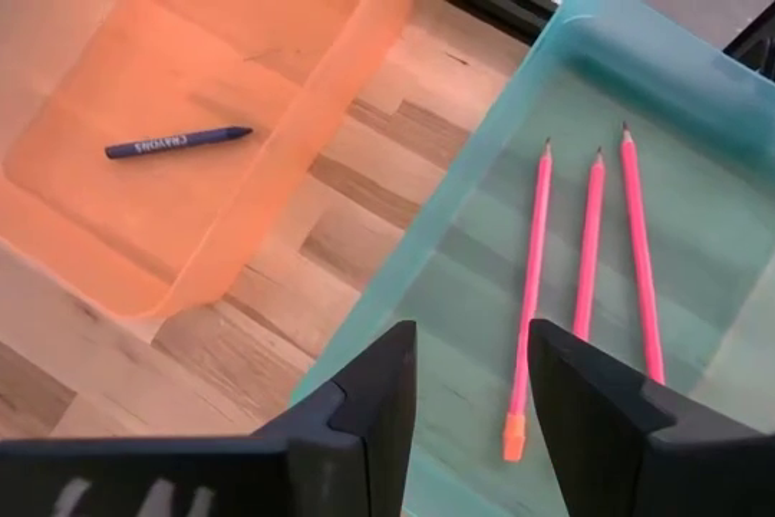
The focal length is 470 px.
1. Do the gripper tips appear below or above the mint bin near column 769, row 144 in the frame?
below
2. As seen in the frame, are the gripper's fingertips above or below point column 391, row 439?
above
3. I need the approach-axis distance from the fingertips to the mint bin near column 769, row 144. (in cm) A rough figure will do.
16
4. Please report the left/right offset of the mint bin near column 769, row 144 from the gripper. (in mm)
right 173
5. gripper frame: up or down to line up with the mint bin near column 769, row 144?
up
